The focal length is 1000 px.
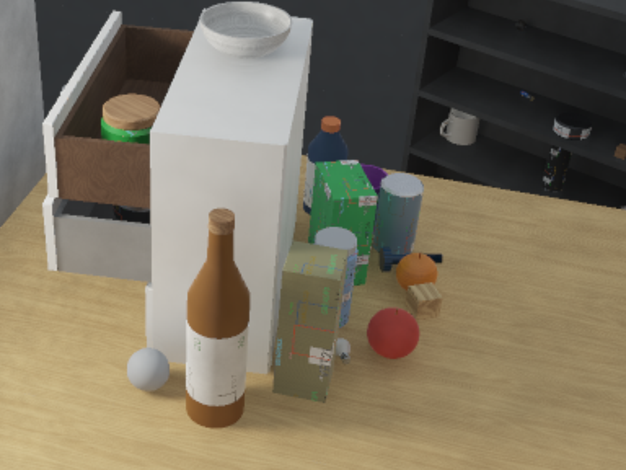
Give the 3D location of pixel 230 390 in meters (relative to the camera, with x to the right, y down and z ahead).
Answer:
(-0.102, 0.193, 1.237)

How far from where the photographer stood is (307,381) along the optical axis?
130.6cm

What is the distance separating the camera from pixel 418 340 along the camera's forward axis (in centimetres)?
138.9

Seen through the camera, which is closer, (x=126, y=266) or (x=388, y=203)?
(x=126, y=266)

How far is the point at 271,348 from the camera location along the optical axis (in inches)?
52.60

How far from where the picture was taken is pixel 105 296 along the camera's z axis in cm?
146.4

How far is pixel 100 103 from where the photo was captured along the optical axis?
1.37 meters

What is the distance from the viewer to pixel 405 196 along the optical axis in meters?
1.53

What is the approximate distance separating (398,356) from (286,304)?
22.1 centimetres

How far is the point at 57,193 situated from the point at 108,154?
0.303 ft

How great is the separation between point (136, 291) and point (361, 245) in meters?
0.34

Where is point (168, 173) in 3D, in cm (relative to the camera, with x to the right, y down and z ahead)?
(-17.2, -7.3, 118.9)

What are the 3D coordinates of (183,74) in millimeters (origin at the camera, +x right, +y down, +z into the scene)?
(-167, -207, 1288)

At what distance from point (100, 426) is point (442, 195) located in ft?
2.56

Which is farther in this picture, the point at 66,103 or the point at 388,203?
the point at 388,203

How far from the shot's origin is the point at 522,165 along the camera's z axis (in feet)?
8.85

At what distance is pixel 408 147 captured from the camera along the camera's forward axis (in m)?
2.74

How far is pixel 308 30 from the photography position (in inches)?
56.26

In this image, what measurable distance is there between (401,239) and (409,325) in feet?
0.77

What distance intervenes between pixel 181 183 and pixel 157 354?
0.24 meters
